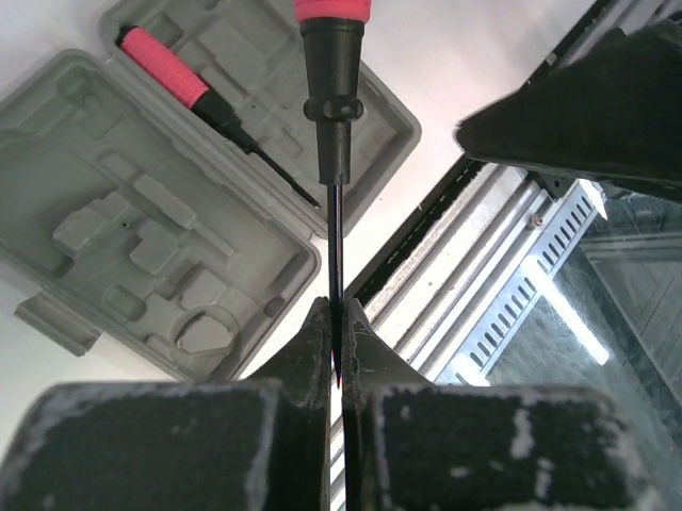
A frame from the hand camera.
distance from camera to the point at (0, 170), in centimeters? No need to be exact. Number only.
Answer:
24
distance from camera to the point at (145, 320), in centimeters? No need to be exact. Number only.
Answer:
26
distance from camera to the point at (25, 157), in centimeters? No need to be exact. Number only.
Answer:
24
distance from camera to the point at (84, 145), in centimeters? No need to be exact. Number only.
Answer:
25
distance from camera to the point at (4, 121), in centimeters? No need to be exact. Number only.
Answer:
23
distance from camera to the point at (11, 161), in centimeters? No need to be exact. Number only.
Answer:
24
